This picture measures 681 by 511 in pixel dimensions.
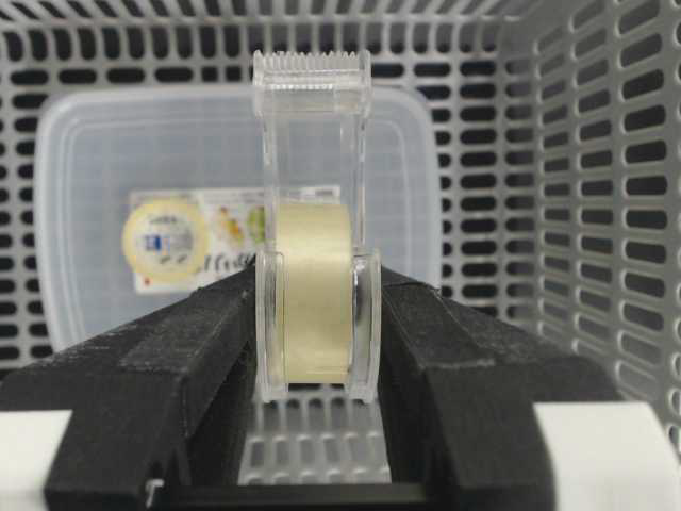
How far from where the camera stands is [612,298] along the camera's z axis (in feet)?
1.188

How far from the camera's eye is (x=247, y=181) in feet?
1.156

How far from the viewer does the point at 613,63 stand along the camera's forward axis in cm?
34.1

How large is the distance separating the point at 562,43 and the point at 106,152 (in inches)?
10.11

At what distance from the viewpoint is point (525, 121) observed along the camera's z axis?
431 mm

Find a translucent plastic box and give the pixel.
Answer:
(96, 192)

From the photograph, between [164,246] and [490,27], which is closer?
[164,246]

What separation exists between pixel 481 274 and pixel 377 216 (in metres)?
0.125

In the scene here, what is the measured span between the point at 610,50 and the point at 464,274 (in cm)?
16.9

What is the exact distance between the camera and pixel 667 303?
31.7 centimetres

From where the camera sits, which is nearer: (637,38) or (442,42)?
(637,38)

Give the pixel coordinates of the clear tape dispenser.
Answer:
(314,212)

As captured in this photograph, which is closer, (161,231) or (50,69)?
(161,231)

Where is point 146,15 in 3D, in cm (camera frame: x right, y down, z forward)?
(-10.7, -13.9, 39.8)

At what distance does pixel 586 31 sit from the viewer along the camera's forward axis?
1.177 feet

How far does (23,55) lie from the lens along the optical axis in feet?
1.360

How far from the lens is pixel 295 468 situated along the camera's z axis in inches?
15.82

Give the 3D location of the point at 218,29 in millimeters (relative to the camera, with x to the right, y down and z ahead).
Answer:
(-67, -135, 412)

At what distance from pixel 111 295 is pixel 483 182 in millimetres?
244
